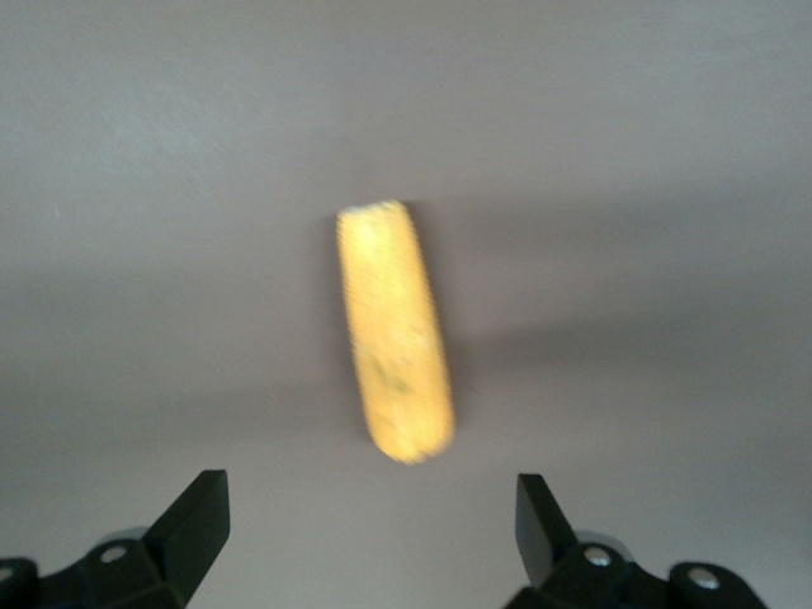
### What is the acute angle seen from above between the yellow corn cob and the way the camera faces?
~12 degrees.

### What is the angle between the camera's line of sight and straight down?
~16 degrees.

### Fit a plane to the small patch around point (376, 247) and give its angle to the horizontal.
~10 degrees.

